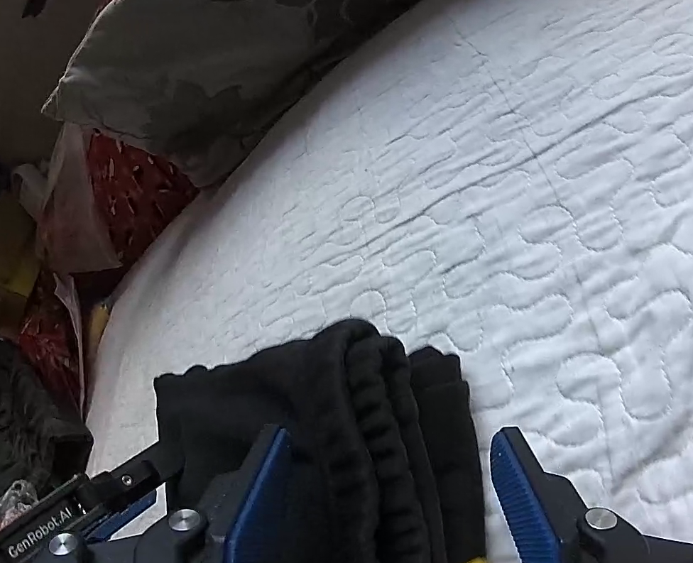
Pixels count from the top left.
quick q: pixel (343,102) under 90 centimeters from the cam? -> yep
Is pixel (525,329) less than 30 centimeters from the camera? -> yep
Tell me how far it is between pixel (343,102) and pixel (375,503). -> 31.7 centimeters
